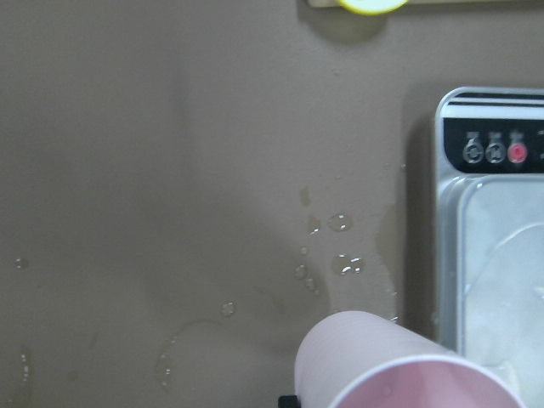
In this image, the depth of the spot at pixel column 346, row 76 is roughly twenty-four centimetres.
Taking depth into account, the spot at pixel column 252, row 95 and the spot at pixel column 346, row 76 are six centimetres apart.
The estimated depth of the spot at pixel column 425, row 118 from the camera is twenty-five centimetres.
The distance from the camera to the spot at pixel column 2, row 84 is twenty-one centimetres.
Along the camera's viewing axis, the spot at pixel column 283, row 198 is twenty-four centimetres out.
